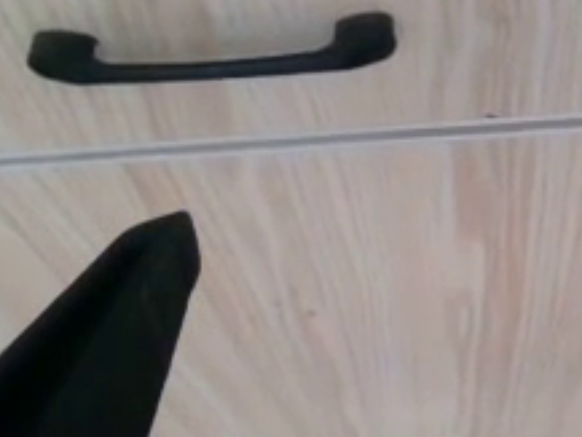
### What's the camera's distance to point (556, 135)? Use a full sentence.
The range from the camera to point (556, 135) is 375 mm.

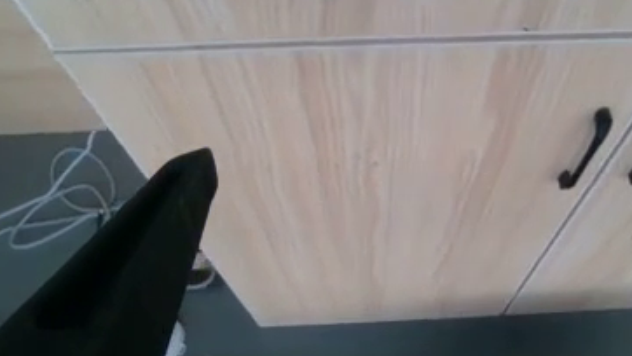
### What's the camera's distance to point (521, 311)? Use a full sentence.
The range from the camera to point (521, 311) is 976 mm.

